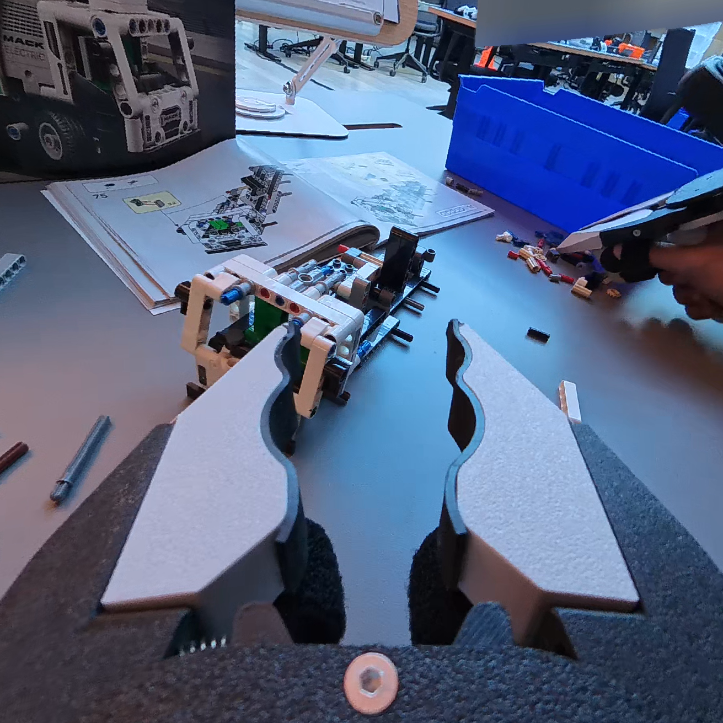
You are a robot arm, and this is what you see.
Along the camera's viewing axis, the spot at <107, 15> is 32.7 cm out.
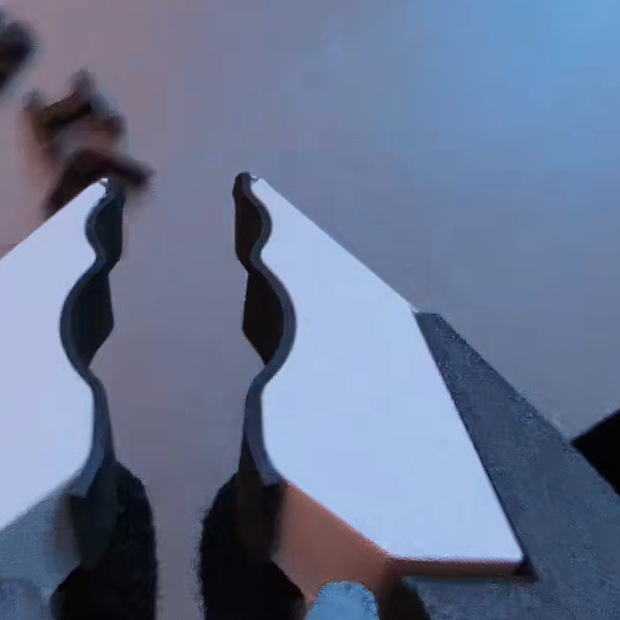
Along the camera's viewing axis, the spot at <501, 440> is 8.4 cm out.
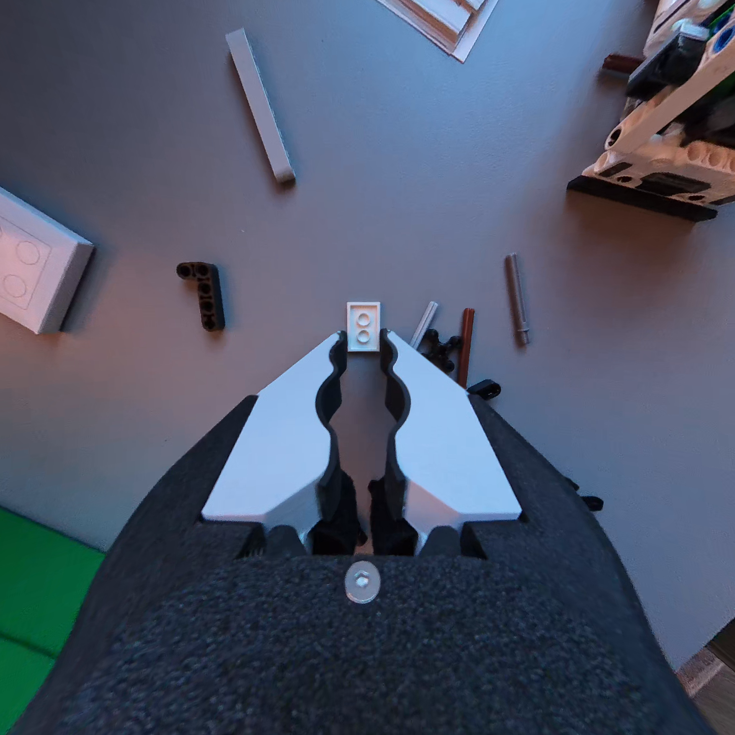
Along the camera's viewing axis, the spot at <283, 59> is 12.8 cm out.
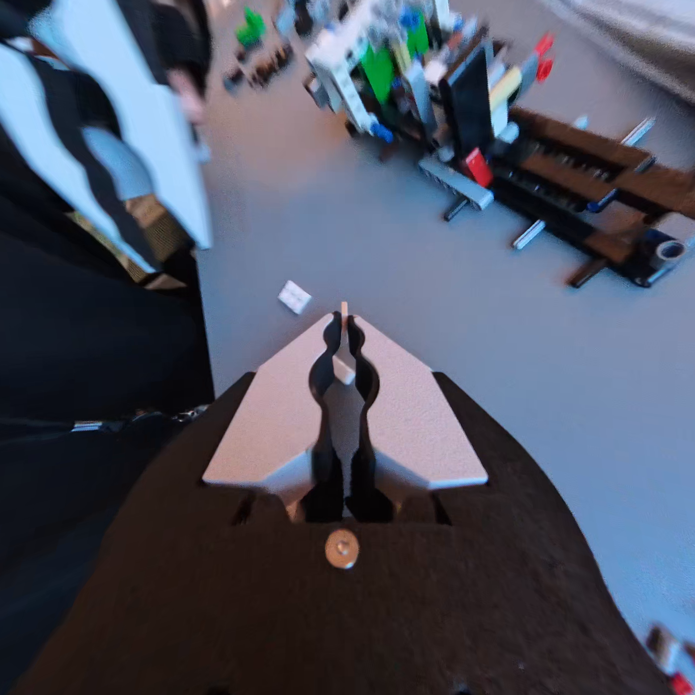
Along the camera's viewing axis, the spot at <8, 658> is 16.9 cm out.
